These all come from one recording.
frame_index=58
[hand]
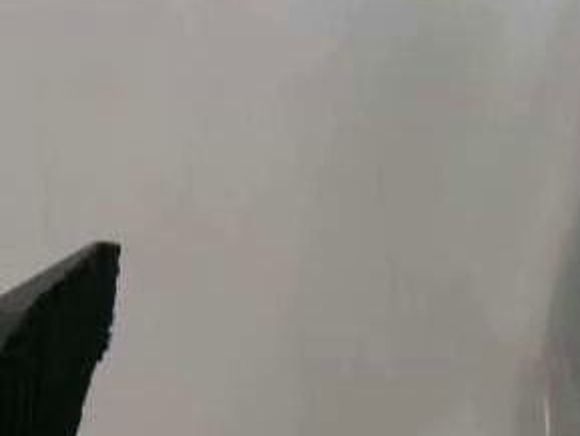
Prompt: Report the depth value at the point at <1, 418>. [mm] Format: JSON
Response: {"result_mm": 85}

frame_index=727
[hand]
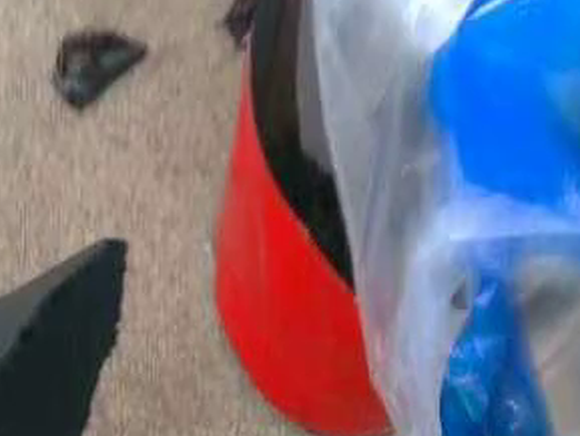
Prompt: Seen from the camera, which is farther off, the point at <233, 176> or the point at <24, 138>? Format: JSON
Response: {"result": "point at <24, 138>"}

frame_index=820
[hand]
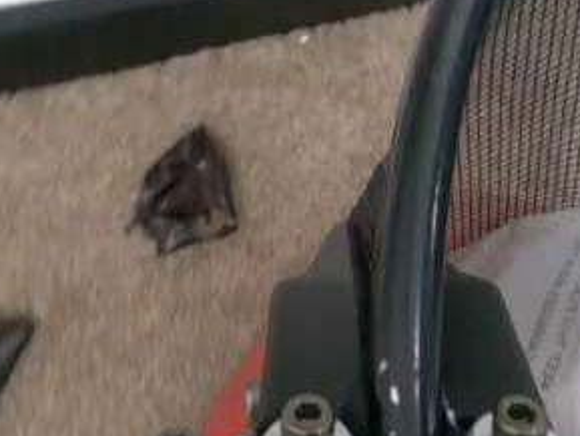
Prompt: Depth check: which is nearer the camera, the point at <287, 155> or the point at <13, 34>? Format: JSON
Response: {"result": "point at <13, 34>"}

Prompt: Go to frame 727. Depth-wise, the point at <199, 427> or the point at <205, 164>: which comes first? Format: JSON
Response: {"result": "point at <199, 427>"}

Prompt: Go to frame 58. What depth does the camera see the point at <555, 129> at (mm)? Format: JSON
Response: {"result_mm": 433}

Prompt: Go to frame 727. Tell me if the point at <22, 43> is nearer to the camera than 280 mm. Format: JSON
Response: {"result": false}

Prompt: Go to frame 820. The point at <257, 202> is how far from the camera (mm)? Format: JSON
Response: {"result_mm": 396}

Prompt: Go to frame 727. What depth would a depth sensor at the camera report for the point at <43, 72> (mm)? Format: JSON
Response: {"result_mm": 473}

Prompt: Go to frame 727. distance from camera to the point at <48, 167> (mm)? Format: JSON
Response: {"result_mm": 446}

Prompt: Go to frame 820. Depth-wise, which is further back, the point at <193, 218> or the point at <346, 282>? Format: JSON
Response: {"result": "point at <193, 218>"}

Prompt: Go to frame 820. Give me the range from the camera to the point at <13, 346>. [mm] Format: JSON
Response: {"result_mm": 335}

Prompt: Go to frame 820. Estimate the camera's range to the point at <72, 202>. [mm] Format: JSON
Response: {"result_mm": 367}

